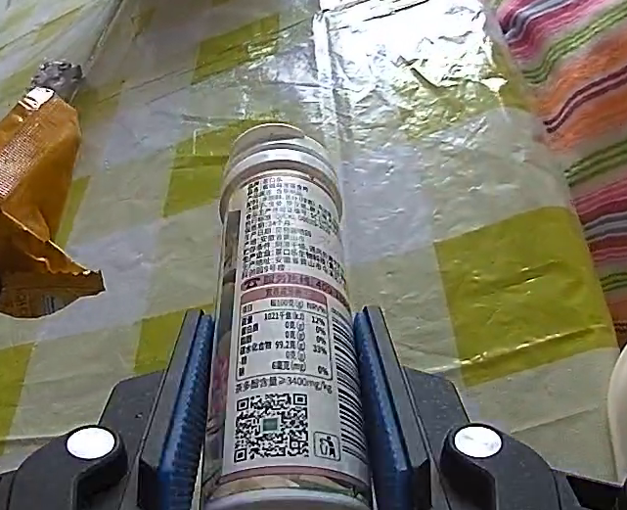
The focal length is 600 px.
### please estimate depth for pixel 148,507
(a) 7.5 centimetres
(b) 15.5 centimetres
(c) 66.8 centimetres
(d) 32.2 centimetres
(a) 7.5 centimetres

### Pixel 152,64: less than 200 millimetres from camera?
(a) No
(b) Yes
(a) No

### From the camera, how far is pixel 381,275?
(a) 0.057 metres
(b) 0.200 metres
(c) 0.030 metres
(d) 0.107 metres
(b) 0.200 metres

